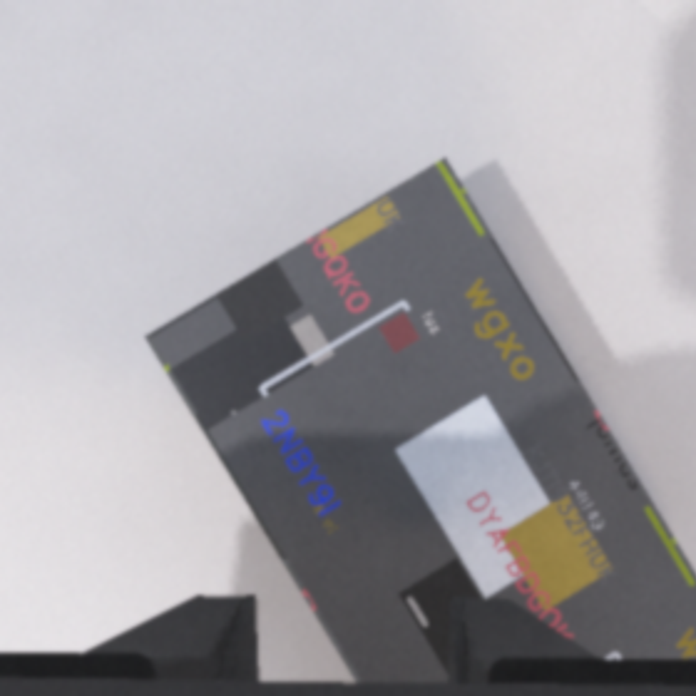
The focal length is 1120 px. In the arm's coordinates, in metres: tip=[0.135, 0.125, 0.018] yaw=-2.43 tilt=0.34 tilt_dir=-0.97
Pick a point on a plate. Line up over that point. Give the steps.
Plate: pixel (637, 180)
Spot straight below the gripper: (355, 615)
Gap right in the image ≈ 0.044 m
Gap up in the image ≈ 0.066 m
Image right, in the arm's axes = (cos(yaw), sin(yaw)) = (cos(-2.43), sin(-2.43)) = (-0.757, -0.653)
Image up, in the arm's axes = (-sin(yaw), cos(yaw)) = (0.653, -0.757)
Move = gap right * image right + gap up * image up = 0.044 * (-0.757, -0.653) + 0.066 * (0.653, -0.757) = (0.010, -0.079) m
Target = tip + move = (0.135, 0.125) + (0.010, -0.079) = (0.145, 0.046) m
Length of the move = sqrt(0.010^2 + (-0.079)^2) = 0.080 m
Already lined up (within 0.02 m)? 0.080 >= 0.02, so no
